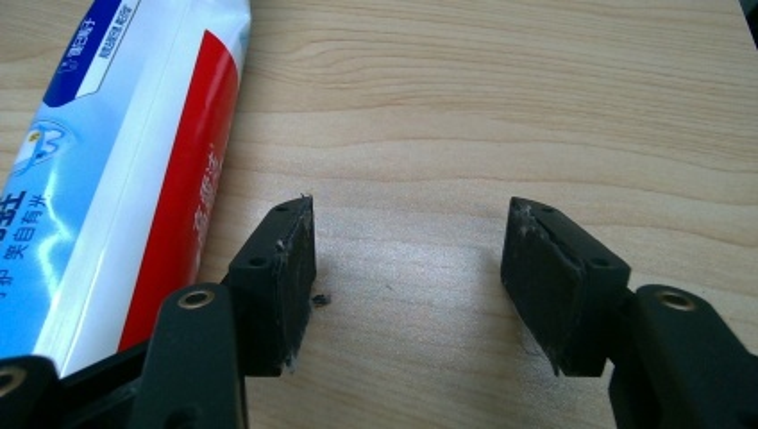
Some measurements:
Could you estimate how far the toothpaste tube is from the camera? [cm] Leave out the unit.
8.1
